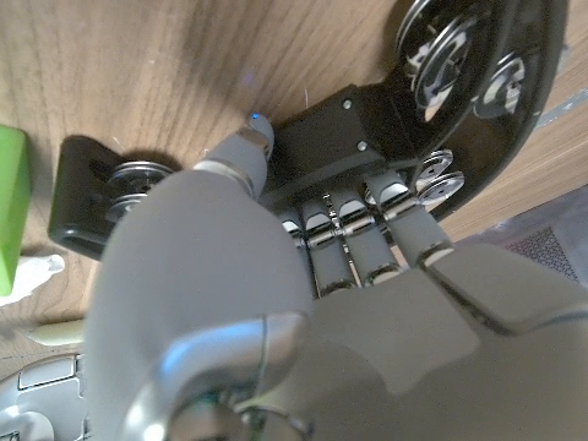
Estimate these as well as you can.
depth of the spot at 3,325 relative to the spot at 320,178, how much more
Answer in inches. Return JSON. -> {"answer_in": 8.5}
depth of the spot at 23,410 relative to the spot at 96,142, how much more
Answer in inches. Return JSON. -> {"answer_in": 6.8}
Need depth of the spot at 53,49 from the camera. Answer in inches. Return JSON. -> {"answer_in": 3.9}
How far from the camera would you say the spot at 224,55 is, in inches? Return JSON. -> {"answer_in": 4.4}
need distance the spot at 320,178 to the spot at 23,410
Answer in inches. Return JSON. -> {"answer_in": 16.5}
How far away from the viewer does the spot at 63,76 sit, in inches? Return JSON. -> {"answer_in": 4.2}
